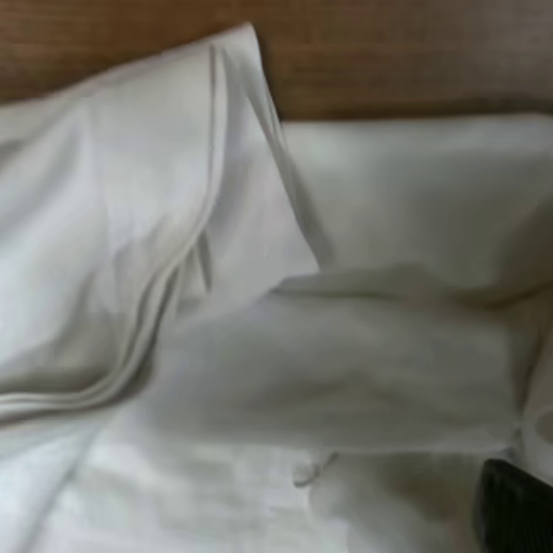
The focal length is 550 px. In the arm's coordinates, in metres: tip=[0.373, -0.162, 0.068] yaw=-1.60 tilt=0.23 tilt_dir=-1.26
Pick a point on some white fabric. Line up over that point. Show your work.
White fabric: at (108, 298)
Going straight down, the gripper lands at: (159, 314)
Gap right in the image ≈ -0.015 m
Gap up in the image ≈ 0.006 m
Image right, in the arm's axes = (cos(yaw), sin(yaw)) = (cos(-1.60), sin(-1.60)) = (-0.029, -1.000)
Image up, in the arm's axes = (-sin(yaw), cos(yaw)) = (1.000, -0.029)
Move = gap right × image right + gap up × image up = -0.015 × (-0.029, -1.000) + 0.006 × (1.000, -0.029) = (0.006, 0.015) m
Target = tip + move = (0.373, -0.162) + (0.006, 0.015) = (0.379, -0.147) m
Distance to move = √(0.006² + 0.015²) = 0.016 m
Lined up before the move (within 0.02 m)? 0.016 < 0.02, so yes
